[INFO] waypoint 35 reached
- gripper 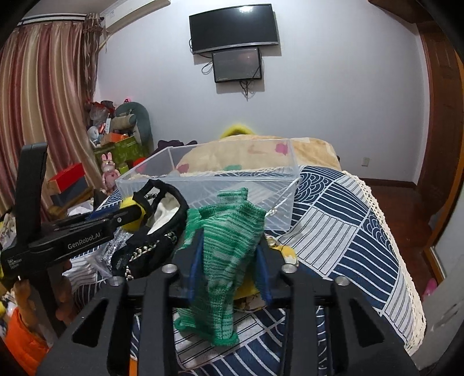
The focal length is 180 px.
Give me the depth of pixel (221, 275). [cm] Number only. 9.5
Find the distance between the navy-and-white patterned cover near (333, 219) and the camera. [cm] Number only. 19.1
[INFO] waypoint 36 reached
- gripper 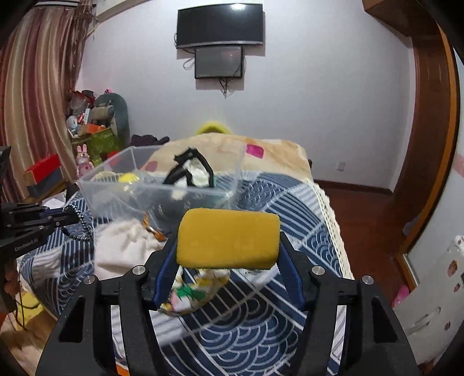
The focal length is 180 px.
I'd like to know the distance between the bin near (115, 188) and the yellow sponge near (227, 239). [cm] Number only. 18.3
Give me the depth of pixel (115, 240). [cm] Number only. 15.1
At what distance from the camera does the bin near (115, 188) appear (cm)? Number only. 20.5
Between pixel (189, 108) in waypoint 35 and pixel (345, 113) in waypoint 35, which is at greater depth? pixel (189, 108) in waypoint 35
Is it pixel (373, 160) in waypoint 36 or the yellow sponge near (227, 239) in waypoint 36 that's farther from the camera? pixel (373, 160) in waypoint 36
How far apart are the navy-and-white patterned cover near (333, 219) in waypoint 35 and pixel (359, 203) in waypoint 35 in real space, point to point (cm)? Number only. 6.1
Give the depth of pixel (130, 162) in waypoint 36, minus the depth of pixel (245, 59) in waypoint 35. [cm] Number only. -79.1
